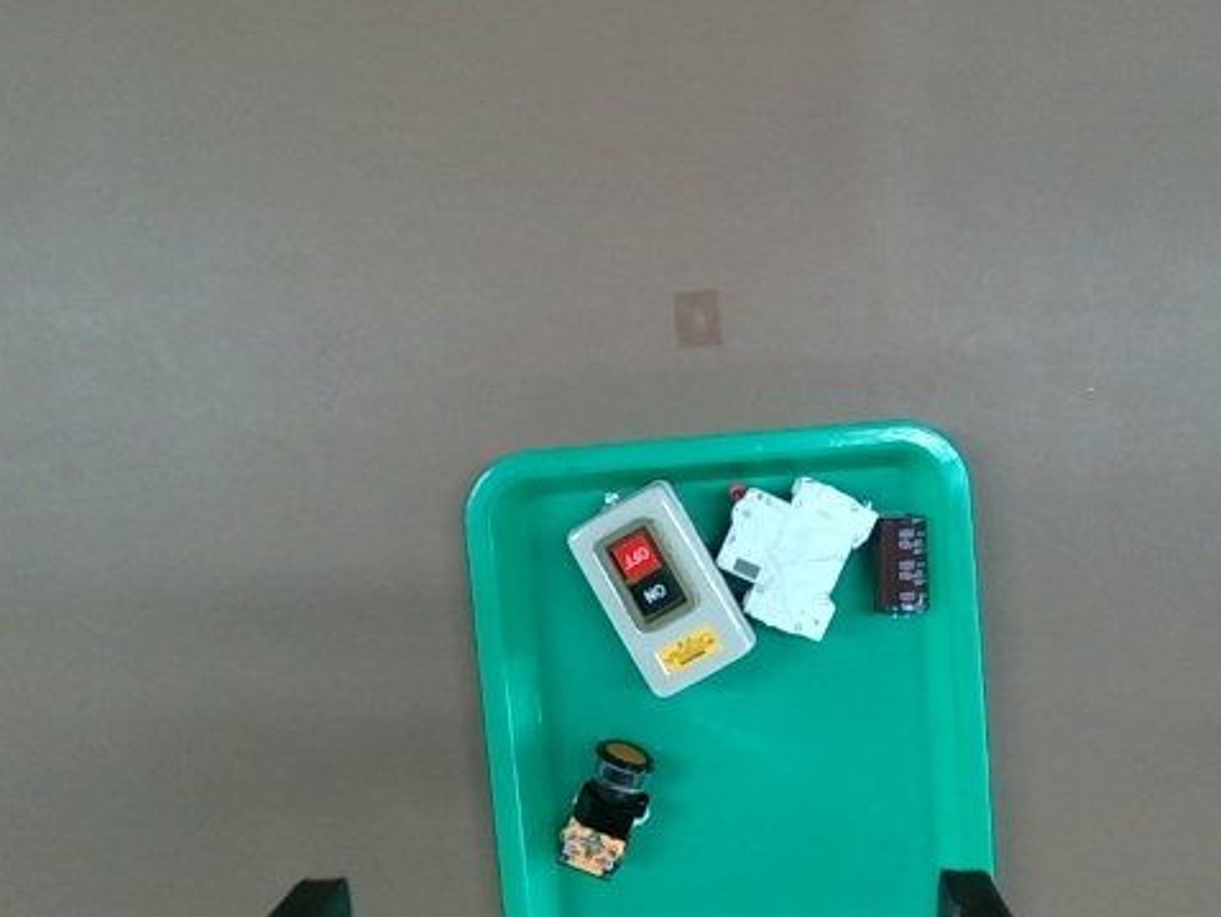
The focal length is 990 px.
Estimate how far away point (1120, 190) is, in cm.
52.5
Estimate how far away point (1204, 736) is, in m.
0.546
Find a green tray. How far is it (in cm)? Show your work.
Position in the image: (821, 777)
Edge pixels: (492, 760), (984, 722)
Span in pixels = √((984 − 492)² + (760 − 722)²) = 493 px
Actual span ≈ 26.1 cm
Depth = focal length × actual span / span in pixels = 990 × 26.1 / 493 = 52.4 cm
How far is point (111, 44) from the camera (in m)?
0.528
